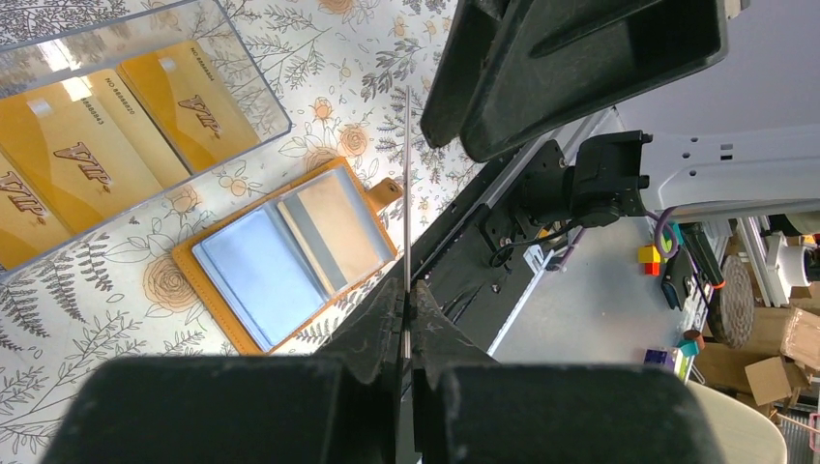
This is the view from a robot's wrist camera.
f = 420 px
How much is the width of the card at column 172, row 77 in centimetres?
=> 5.6 cm
